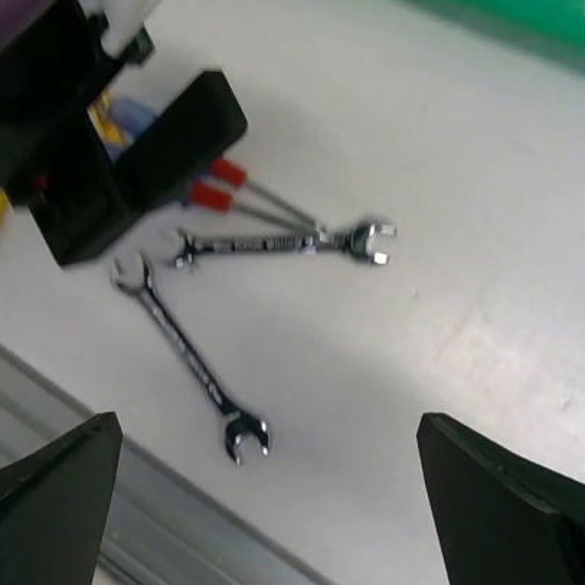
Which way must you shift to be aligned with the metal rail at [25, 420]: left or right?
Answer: Pretty sure it's left.
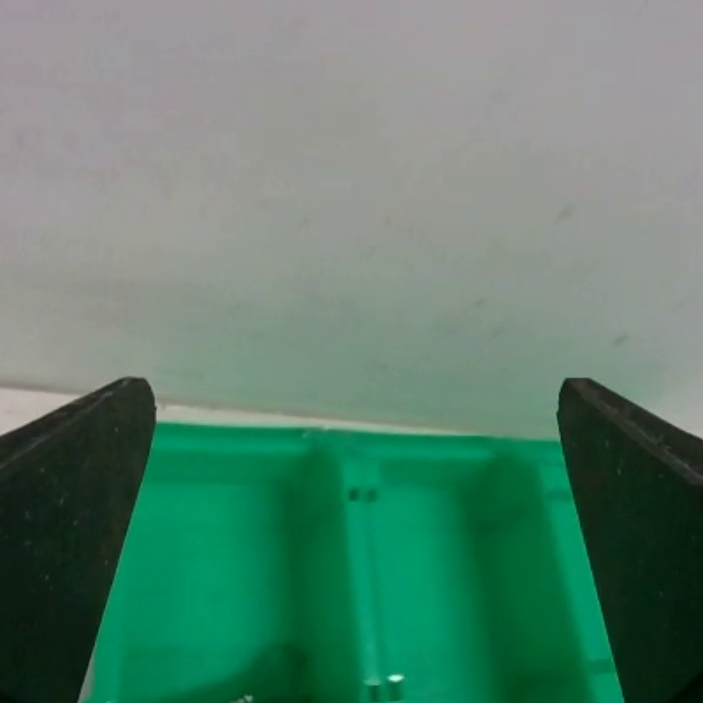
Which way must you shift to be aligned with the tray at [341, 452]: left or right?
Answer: Pretty sure it's left.
